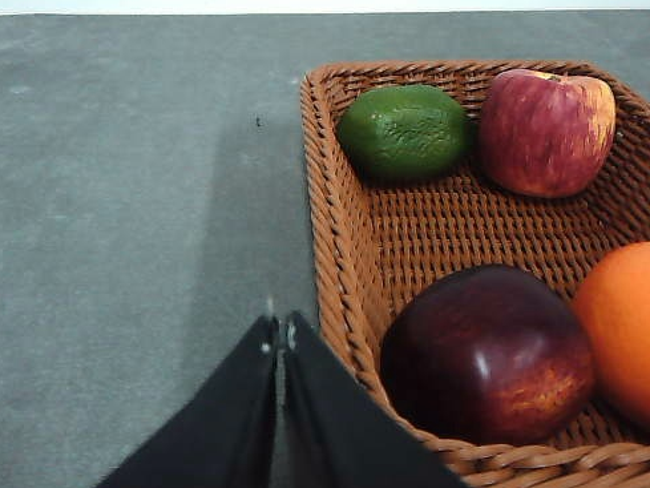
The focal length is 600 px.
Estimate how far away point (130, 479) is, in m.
0.07
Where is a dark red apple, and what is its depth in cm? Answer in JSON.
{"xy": [488, 354], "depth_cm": 18.8}
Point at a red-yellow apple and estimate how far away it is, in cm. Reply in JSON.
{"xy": [546, 129], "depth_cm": 31.9}
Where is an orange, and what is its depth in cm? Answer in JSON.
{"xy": [641, 327], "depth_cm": 20.3}
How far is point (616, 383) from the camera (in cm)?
20.8
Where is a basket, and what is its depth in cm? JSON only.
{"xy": [342, 214], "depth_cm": 25.7}
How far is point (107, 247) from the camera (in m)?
0.34
